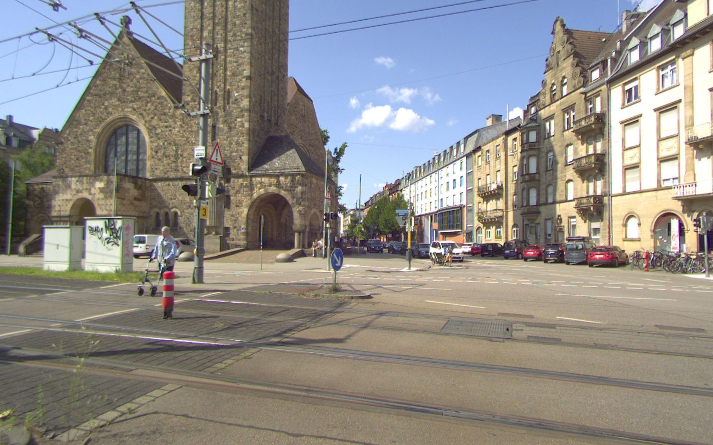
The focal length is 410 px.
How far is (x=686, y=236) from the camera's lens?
93.8ft

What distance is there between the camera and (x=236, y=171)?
1414 inches

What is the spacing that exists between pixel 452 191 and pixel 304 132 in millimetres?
34659

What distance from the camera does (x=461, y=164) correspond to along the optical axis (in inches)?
2793

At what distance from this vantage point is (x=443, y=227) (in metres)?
77.0

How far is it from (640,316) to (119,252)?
53.3 feet

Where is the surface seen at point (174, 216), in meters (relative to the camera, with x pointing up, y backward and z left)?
(0.50, -38.30, 16.73)

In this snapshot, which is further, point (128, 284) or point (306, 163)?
point (306, 163)

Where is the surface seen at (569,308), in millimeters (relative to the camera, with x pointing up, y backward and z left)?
(-1753, -8668, -4479)

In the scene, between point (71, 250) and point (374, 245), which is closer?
point (71, 250)

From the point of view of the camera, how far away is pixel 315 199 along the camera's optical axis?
119 ft

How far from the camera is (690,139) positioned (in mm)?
27613

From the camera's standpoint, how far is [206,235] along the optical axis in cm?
3608

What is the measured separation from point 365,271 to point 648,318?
13830 mm

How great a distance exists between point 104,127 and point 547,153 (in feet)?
152

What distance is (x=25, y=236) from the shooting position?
1705 inches

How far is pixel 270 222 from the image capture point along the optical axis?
132 ft

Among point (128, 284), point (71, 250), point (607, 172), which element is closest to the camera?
point (128, 284)

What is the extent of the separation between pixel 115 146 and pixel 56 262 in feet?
93.3

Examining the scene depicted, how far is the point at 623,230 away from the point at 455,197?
39.9m

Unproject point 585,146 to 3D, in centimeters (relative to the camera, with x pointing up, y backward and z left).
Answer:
(708, -3953, -2202)

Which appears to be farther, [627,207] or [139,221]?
[139,221]

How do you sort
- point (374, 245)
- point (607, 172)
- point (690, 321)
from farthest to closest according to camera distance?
point (374, 245), point (607, 172), point (690, 321)
